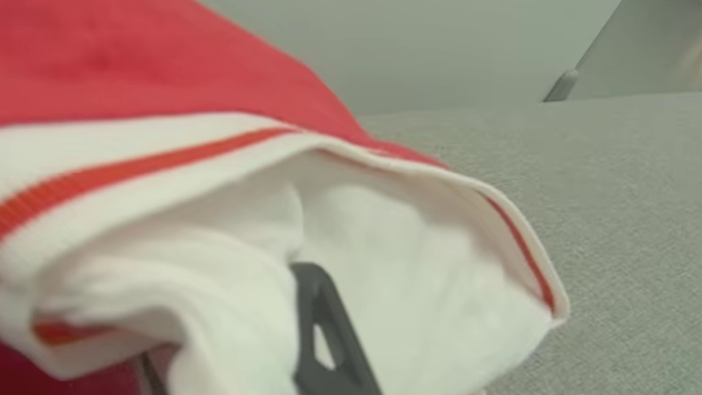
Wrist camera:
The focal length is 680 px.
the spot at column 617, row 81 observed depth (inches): 74.9
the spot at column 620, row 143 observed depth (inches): 18.6
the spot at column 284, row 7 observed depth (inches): 23.5
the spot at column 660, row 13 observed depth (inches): 102.3
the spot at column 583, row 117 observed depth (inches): 19.4
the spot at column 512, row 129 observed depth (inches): 16.5
